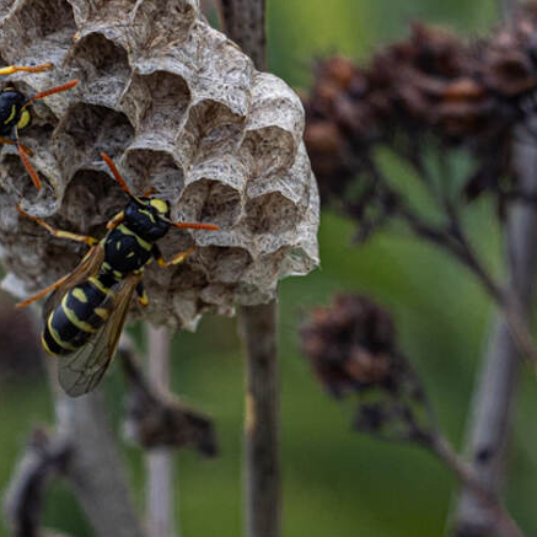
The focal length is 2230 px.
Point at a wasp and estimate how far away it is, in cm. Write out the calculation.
Position in the image: (103, 286)
Endpoints: (59, 381), (149, 192)
Size in pixels = sqrt((149 - 59)**2 + (381 - 192)**2) = 209 px
Real size ~ 1.4 cm
Depth = focal length * real size / size in pixels = 2230 * 1.4 / 209 = 14.9 cm
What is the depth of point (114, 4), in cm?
14.4
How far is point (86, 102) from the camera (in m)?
0.147
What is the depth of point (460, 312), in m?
0.308
